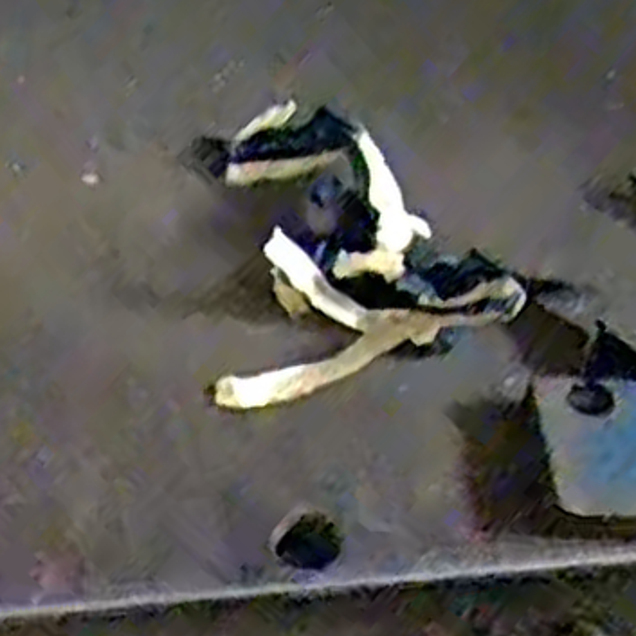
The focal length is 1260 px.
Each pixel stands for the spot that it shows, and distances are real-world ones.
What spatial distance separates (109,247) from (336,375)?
10.1cm

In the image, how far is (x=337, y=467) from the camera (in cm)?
45.0

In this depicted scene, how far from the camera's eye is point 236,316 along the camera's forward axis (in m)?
0.487

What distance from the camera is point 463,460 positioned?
0.451 meters

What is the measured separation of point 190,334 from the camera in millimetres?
482

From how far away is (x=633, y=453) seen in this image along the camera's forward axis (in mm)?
466

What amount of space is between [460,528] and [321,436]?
0.194ft

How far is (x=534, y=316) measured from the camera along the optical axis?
0.467m

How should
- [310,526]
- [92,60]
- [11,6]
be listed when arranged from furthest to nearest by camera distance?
[11,6] → [92,60] → [310,526]

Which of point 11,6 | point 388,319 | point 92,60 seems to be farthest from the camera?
point 11,6

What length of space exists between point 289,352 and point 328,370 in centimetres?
2.3

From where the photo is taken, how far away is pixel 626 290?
0.614m

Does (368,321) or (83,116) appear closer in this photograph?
(368,321)

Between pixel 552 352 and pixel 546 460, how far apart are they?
4.0cm

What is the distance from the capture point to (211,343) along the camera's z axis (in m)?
0.481

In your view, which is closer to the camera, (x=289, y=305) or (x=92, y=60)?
(x=289, y=305)

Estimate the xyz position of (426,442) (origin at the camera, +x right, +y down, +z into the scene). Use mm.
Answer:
(39, 45, 453)

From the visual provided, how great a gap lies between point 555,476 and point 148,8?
32.5cm

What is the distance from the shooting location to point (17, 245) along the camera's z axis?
0.488m

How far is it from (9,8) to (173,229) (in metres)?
0.322

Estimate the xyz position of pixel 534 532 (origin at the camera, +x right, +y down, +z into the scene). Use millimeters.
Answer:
(76, 75, 441)

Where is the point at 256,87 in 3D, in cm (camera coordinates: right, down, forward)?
(-2.9, -10.9, 60.2)

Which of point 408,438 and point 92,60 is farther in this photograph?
point 92,60
